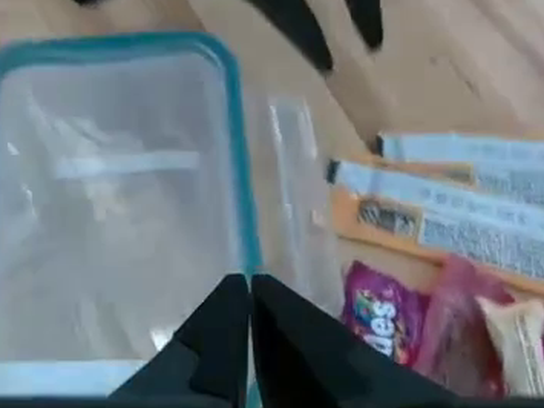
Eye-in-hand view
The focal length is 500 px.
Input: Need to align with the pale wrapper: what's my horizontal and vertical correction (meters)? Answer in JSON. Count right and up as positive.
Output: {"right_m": 0.133, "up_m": -0.070}
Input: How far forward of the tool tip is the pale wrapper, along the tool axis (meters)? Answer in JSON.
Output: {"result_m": 0.103}
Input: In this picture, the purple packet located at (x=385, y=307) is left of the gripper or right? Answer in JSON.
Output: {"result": "right"}
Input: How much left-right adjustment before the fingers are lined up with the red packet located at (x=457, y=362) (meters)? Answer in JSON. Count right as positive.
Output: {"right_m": 0.106}
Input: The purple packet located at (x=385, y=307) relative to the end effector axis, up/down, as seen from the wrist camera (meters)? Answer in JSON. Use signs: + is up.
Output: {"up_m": -0.067}
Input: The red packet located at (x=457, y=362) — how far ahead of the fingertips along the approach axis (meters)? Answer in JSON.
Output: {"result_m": 0.097}
